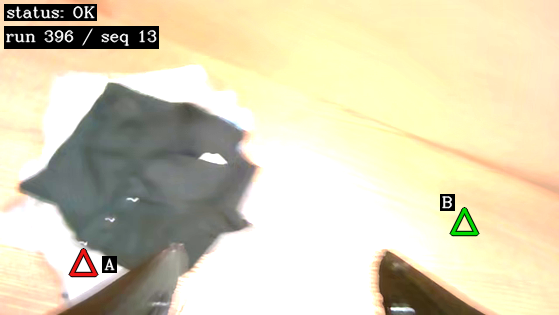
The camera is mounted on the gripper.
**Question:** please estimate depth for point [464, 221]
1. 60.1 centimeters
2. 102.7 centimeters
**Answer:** 1

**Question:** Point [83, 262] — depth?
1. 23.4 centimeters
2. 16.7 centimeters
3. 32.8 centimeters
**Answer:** 3

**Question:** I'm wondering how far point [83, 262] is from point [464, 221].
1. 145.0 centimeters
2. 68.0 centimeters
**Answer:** 2

